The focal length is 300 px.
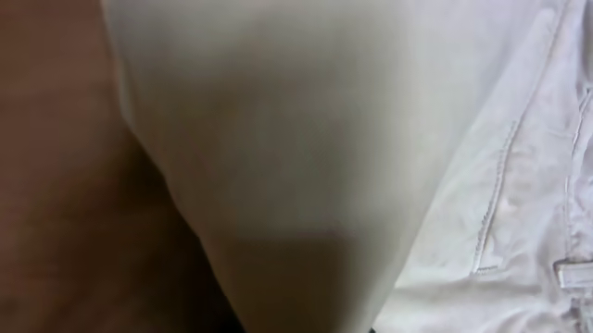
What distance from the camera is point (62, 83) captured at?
0.471ft

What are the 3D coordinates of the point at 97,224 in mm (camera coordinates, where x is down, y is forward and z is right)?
(28, 144, -97)

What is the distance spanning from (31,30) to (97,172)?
0.243 ft

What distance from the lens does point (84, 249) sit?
14.3cm

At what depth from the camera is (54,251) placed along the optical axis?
140mm

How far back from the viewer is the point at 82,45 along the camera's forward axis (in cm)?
14.7

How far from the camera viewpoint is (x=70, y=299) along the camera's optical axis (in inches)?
5.52

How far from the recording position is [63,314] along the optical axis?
0.139 m

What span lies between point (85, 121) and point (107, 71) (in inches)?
1.06

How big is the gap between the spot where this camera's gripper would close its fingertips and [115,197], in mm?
104

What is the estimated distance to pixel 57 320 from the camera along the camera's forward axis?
0.139 m

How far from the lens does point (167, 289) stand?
5.92 inches

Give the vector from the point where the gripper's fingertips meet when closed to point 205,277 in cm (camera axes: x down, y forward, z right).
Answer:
(2.3, 5.9, -4.7)

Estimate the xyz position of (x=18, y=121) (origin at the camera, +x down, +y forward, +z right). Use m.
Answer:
(-0.021, 0.139, -0.130)

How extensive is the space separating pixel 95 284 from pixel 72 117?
82mm

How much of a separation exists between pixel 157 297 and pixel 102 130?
0.087 metres

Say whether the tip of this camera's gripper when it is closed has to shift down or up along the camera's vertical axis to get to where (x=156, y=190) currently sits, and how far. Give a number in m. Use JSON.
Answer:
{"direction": "up", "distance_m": 0.022}

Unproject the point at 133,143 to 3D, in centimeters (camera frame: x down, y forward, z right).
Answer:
(-1.2, 15.0, -8.2)

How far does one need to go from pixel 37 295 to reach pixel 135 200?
0.195ft

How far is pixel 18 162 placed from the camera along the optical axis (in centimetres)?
13.8

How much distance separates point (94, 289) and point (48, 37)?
12.3 centimetres
